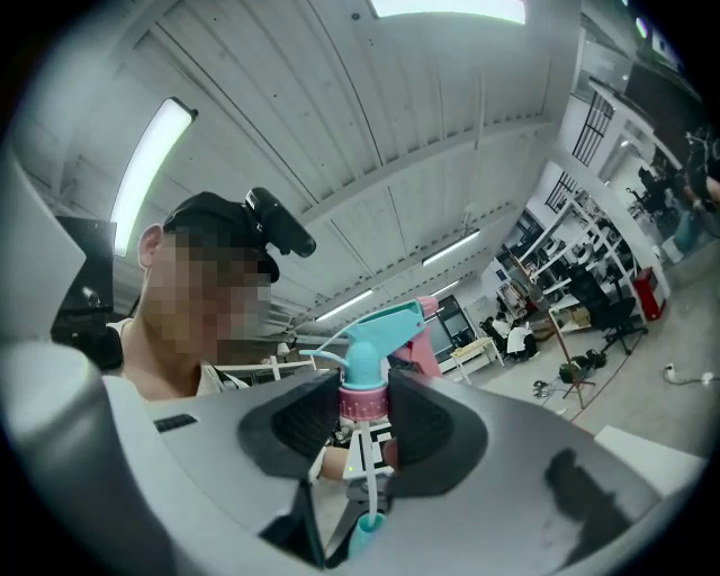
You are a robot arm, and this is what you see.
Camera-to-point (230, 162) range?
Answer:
0.96 m
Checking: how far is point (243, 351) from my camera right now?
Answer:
2.69 m
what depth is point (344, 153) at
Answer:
1.30 m
